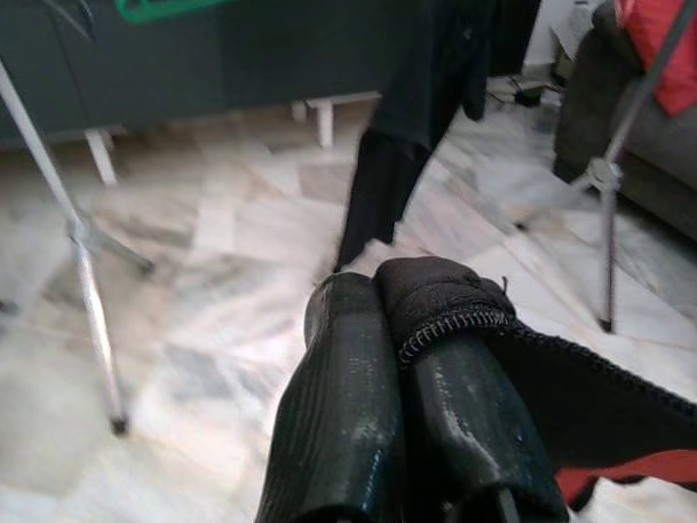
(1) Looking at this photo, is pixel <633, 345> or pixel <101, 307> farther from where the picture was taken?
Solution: Pixel <633, 345>
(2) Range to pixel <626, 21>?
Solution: Roughly 108.9 cm
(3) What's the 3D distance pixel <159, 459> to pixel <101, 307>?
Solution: Roughly 28.0 cm
